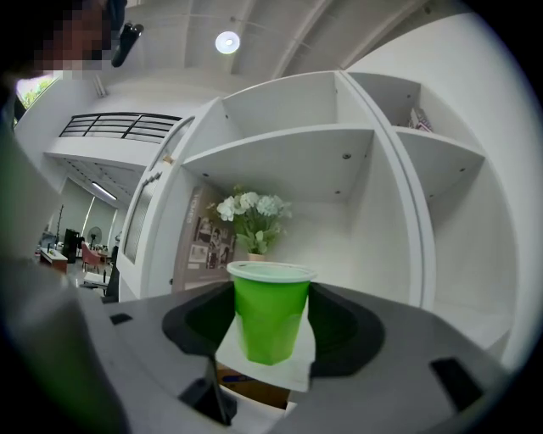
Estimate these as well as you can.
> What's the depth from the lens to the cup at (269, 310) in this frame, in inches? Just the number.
2.8
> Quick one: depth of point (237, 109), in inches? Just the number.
15.4
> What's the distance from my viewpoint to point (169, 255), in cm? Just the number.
23.3
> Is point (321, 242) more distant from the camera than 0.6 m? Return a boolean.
false
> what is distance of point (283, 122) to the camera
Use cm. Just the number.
43.4
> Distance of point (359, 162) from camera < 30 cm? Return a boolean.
true
